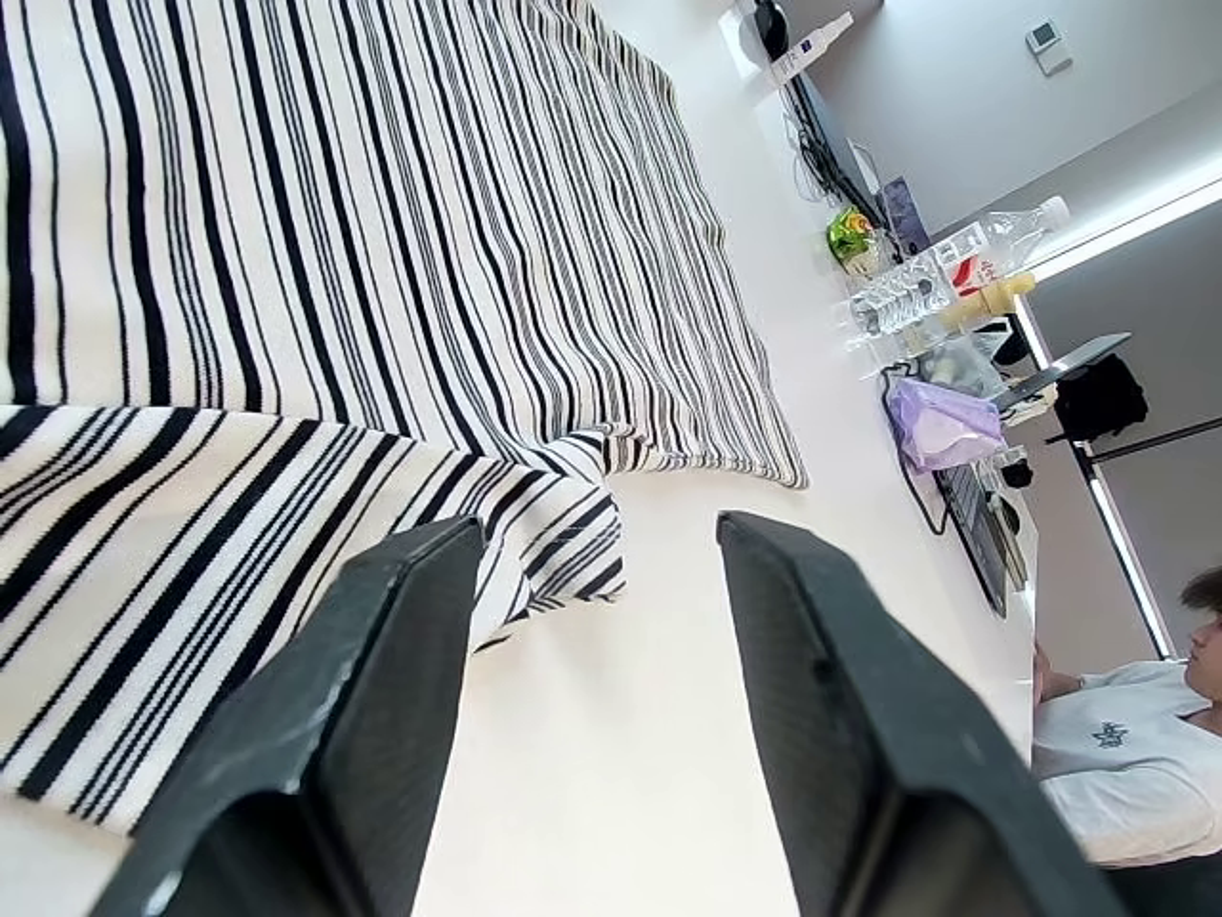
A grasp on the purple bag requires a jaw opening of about 11.4 centimetres.
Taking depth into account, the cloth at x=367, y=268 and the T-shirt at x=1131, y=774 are 115.7 centimetres apart.
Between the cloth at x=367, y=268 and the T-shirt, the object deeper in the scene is the T-shirt.
